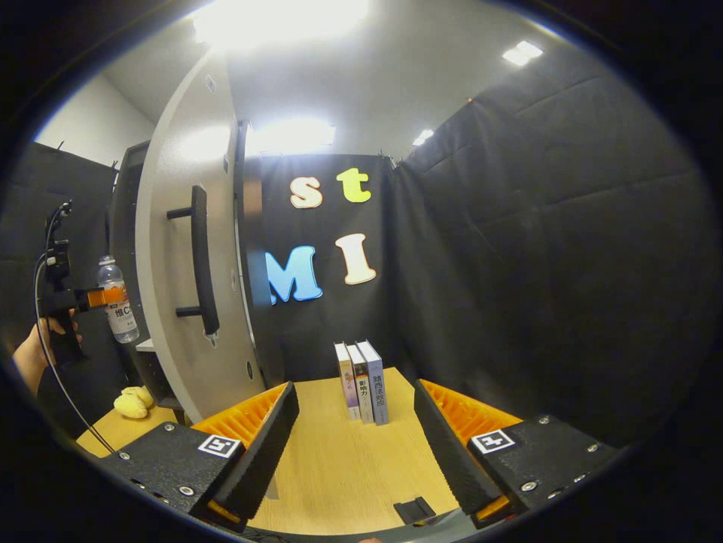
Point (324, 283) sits 119.0 centimetres from the camera.
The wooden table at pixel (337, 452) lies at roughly 42.4 centimetres from the camera.
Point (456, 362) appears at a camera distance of 90.1 centimetres.
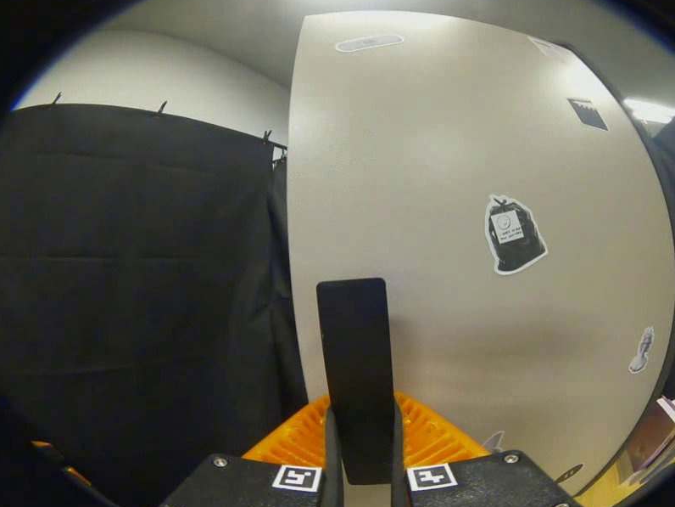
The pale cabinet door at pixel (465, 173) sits 17.3 centimetres from the camera.
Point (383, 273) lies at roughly 17.9 centimetres from the camera.
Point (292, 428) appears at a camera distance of 9.7 centimetres.
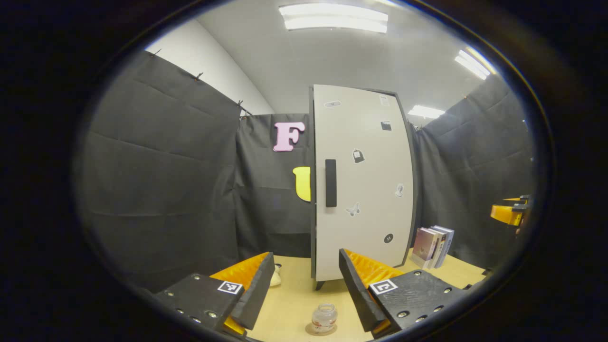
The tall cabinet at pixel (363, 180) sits 43.6 centimetres from the camera.
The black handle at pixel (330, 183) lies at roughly 40.3 centimetres from the camera.
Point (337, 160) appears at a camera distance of 44.0 centimetres.
